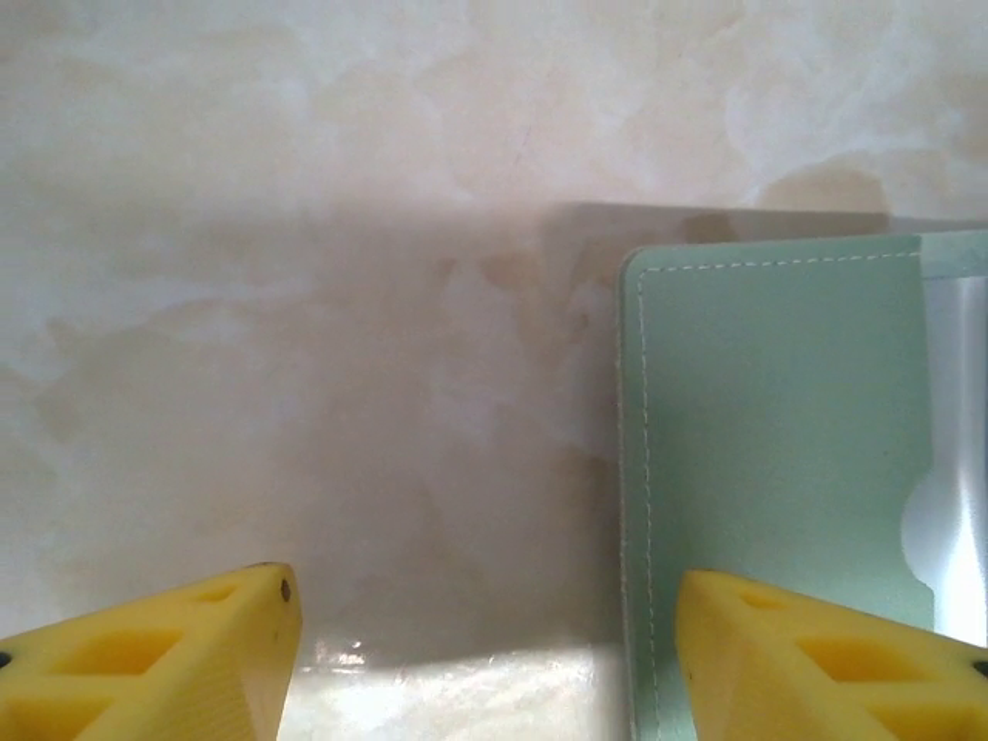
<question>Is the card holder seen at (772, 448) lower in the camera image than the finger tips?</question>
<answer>No.</answer>
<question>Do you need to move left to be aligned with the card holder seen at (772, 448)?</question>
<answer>No.</answer>
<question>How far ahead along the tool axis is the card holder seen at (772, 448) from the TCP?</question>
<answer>2 centimeters.</answer>
